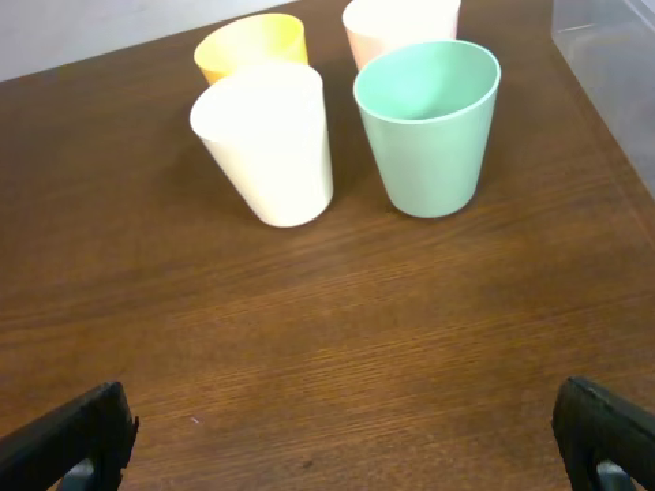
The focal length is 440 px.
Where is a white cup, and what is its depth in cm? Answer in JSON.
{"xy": [257, 117], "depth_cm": 28.2}
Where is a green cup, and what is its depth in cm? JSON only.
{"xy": [426, 87], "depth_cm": 27.2}
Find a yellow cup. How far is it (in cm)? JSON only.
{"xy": [262, 38], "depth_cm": 32.8}
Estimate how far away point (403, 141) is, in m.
0.224
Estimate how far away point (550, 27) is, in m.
0.396
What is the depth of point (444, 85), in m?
0.268
